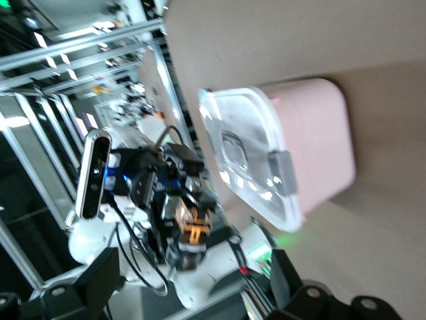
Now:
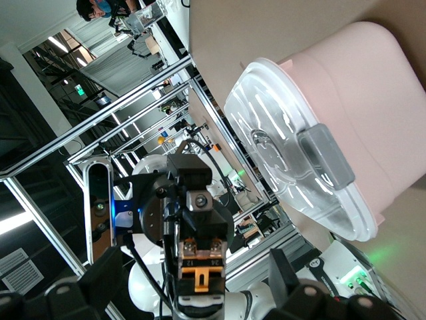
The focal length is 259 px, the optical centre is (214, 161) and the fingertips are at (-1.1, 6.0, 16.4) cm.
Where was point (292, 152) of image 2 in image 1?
[257, 159]
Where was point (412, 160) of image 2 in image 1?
[332, 184]
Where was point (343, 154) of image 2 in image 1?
[295, 173]
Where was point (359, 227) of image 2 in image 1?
[290, 222]
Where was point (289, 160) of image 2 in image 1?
[252, 163]
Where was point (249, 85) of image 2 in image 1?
[238, 101]
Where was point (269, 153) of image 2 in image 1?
[234, 151]
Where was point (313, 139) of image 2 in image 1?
[281, 161]
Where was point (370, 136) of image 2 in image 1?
[314, 164]
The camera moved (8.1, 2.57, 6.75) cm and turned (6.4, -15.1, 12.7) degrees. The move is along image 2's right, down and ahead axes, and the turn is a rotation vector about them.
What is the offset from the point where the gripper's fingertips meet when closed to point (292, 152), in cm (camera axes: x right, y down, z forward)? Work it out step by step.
Match in image 1: (257, 159)
Lens distortion: small
Corrected for the turn = (257, 159) rotated by (-6.4, 15.1, -12.7) degrees = (334, 171)
Shift in x = 334 − 292 = 42 px
Pixels from centre = 334 − 214 = 120 px
Depth = (focal length × move right − pixels from centre × move ahead) ÷ shift = (259 × 8.1 − 120 × 6.75) ÷ 42 = (2097.9 − 810) ÷ 42 = 1287.9 ÷ 42 = 30.7 cm
Right of the camera = (x − centre x) × depth ÷ focal length = (292 − 214) × 30.7 ÷ 259 = 9.2 cm
Down from the camera = (y − centre y) × depth ÷ focal length = (152 − 161) × 30.7 ÷ 259 = -1.1 cm
Offset = (right, down, depth) − fingertips = (9.2, -1.1, 30.7) − (-1.1, 6.0, 16.4) = (10.3, -7.1, 14.3) cm
Would the fingertips close on that exact spot? no
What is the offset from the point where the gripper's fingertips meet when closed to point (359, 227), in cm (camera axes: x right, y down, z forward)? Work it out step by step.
Match in image 1: (290, 222)
Lens distortion: small
Corrected for the turn = (290, 222) rotated by (-6.4, 15.1, -12.7) degrees = (394, 234)
Shift in x = 394 − 359 = 35 px
Pixels from centre = 394 − 214 = 180 px
Depth = (focal length × move right − pixels from centre × move ahead) ÷ shift = (259 × 8.1 − 180 × 6.75) ÷ 35 = (2097.9 − 1215) ÷ 35 = 882.9 ÷ 35 = 25.2 cm
Right of the camera ≈ 14.3 cm
Down from the camera ≈ 6.5 cm
Offset = (right, down, depth) − fingertips = (14.3, 6.5, 25.2) − (-1.1, 6.0, 16.4) = (15.4, 0.5, 8.8) cm
Would the fingertips close on that exact spot? no
